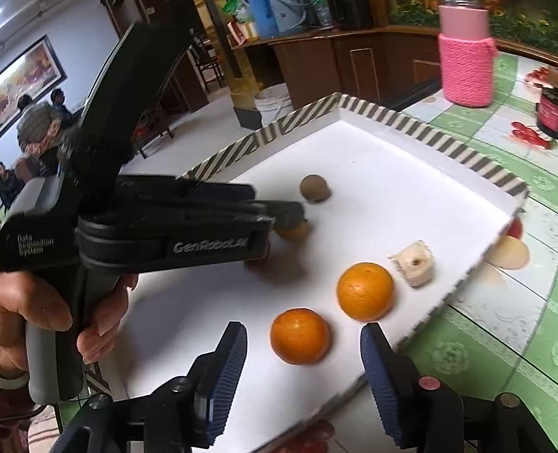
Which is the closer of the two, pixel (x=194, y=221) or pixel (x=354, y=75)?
The closer one is pixel (x=194, y=221).
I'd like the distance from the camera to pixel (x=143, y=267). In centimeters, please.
The camera is 9.8 cm from pixel (x=143, y=267).
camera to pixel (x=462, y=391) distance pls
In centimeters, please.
It's 11.3 cm away.
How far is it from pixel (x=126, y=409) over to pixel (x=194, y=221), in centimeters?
Straight line: 7.2 cm.
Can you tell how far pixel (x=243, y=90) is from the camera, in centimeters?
I'd say 205.5 cm.
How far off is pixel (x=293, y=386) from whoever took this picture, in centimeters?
The camera is 14.3 cm from pixel (x=293, y=386).
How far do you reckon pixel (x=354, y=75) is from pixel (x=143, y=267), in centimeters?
roughly 143.2 cm
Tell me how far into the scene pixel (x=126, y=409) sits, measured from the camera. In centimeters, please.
About 5.9 cm from the camera.
